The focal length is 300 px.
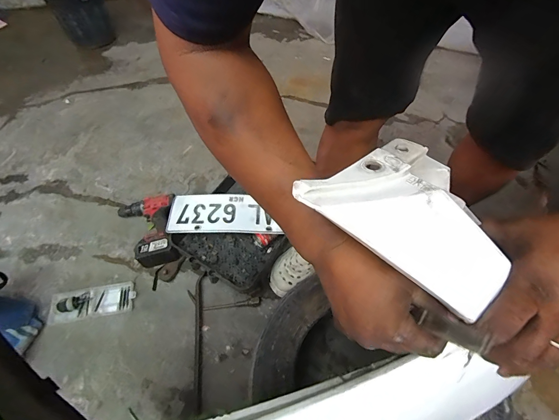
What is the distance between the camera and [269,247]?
0.903 m

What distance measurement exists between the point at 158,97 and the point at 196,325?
39.70 inches

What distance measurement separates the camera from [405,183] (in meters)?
0.253

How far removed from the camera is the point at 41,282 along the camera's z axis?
875 millimetres

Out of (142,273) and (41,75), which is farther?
(41,75)

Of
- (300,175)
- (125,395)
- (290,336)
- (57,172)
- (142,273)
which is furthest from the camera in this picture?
(57,172)

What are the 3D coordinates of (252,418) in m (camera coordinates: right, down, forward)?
(-0.022, 0.169, 0.243)

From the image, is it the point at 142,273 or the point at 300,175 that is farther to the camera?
the point at 142,273

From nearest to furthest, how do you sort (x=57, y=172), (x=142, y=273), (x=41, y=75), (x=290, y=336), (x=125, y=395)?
(x=290, y=336) < (x=125, y=395) < (x=142, y=273) < (x=57, y=172) < (x=41, y=75)

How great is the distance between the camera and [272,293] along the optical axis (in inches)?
34.86

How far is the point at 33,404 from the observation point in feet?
1.717

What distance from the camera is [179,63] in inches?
10.54

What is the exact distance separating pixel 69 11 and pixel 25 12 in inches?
29.38

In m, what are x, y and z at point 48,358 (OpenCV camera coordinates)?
(-0.600, 0.385, 0.780)

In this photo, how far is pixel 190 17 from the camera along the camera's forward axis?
0.235 m

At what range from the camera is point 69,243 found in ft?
3.116

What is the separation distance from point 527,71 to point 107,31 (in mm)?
1742

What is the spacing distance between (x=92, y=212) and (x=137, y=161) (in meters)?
0.248

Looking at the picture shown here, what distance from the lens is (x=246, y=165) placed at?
28.1cm

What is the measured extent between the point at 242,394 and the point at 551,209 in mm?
1088

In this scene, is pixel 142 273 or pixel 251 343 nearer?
pixel 251 343

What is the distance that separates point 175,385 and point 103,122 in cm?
103.1

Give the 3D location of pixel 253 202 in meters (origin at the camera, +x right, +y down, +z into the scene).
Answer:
(-0.080, -0.024, 0.917)
